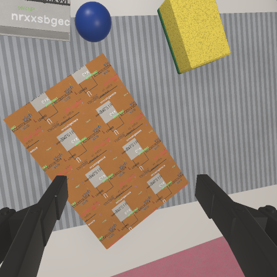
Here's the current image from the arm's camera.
Lining the jaws up with the ball requires a translation of 3.6 cm left and 12.9 cm up.
The forward offset of the sponge from the gripper's fingertips along the gripper's axis is 15.3 cm.
Along the tool axis, the book located at <99, 149> sits beyond the tool tip by 11.6 cm.
With the gripper as reference, the book located at <99, 149> sits to the left.
Pointing the TCP at the sponge means moving it in the image up.
